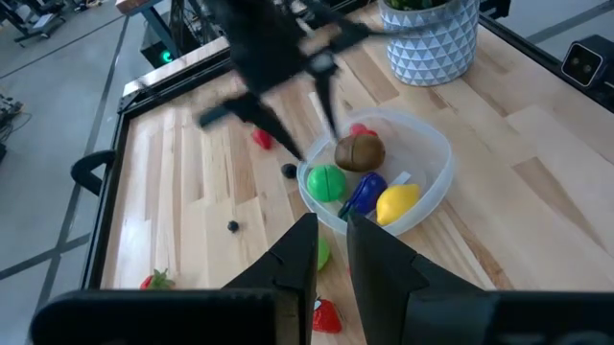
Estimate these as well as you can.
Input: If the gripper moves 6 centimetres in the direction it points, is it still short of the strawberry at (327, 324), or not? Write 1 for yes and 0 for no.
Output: 1
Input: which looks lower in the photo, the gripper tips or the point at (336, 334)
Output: the point at (336, 334)
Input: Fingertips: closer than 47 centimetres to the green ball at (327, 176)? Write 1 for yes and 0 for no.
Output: 1
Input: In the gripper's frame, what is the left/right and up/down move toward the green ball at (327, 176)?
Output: right by 1.1 centimetres / down by 7.4 centimetres
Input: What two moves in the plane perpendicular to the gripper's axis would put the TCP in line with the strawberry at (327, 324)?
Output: right by 0.8 centimetres / down by 19.4 centimetres
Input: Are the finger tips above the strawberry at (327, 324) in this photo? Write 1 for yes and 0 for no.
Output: 1
